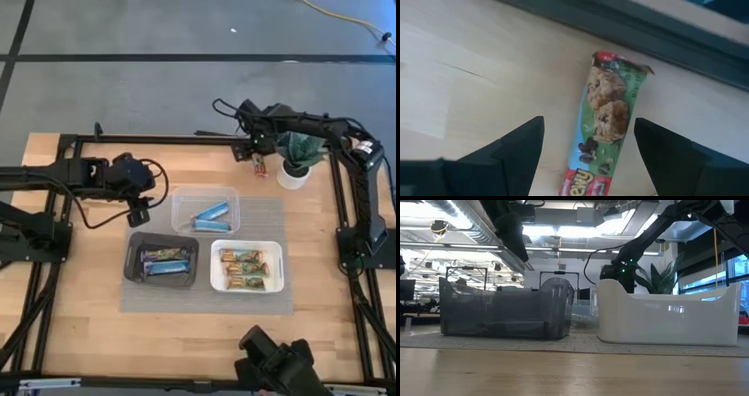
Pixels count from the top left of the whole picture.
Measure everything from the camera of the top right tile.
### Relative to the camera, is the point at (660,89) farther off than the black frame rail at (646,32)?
yes

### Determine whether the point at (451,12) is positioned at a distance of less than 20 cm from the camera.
yes

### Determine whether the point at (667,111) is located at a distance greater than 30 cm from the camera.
no

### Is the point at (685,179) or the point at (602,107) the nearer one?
the point at (685,179)

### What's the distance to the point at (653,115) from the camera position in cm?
about 12.6 cm

